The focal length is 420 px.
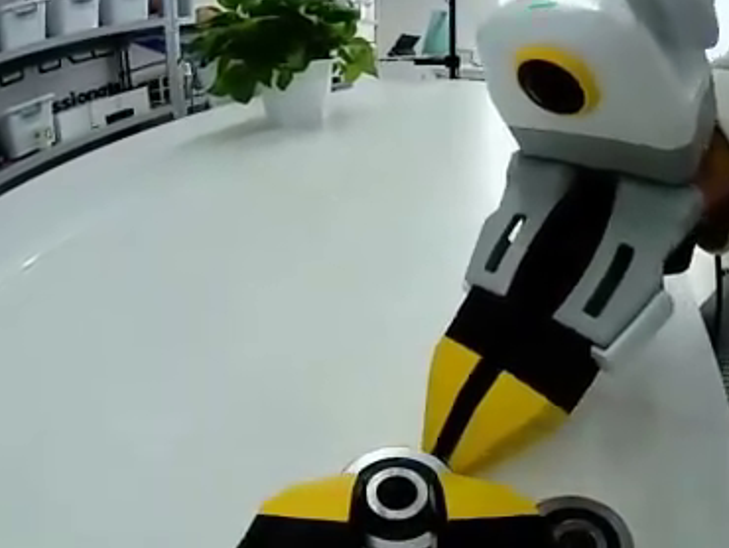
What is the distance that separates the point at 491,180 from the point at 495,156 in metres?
0.101

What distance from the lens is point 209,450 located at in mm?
160

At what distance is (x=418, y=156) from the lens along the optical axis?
0.519 metres

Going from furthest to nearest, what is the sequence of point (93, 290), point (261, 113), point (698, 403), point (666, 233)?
point (261, 113)
point (93, 290)
point (698, 403)
point (666, 233)

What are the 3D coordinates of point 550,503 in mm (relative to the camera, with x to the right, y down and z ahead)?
(58, 74, 110)

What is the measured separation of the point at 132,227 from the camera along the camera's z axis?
39.6 centimetres

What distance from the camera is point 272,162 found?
548 millimetres

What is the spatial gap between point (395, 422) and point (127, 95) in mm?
2717

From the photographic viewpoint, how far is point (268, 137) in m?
0.710

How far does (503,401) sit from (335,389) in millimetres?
88

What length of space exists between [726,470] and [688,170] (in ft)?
0.431

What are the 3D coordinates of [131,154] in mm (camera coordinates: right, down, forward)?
(-512, -258, 778)

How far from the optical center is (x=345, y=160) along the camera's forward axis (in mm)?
519

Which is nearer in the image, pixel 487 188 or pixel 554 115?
pixel 554 115

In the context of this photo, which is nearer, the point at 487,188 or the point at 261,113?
the point at 487,188

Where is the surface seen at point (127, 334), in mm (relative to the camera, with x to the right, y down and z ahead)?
(-153, 37, 235)

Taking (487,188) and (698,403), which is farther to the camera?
(487,188)

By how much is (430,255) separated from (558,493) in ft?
0.626

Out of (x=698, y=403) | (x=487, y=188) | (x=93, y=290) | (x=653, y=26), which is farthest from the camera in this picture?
(x=487, y=188)

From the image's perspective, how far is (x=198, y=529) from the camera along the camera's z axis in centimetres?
12.7

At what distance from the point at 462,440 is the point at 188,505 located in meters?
0.110

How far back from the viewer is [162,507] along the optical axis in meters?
0.134

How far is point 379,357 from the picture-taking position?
0.205 metres
